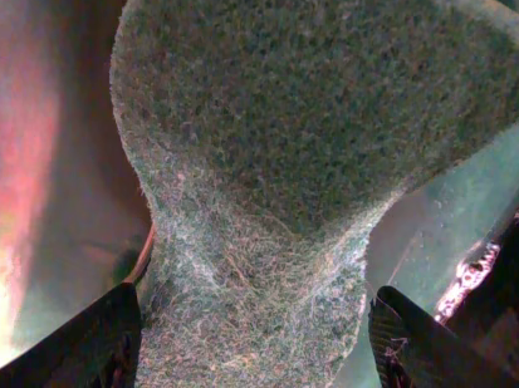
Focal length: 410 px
pre-approach end effector alignment for the green sponge at column 292, row 151 (metres): right 0.01 / up 0.04
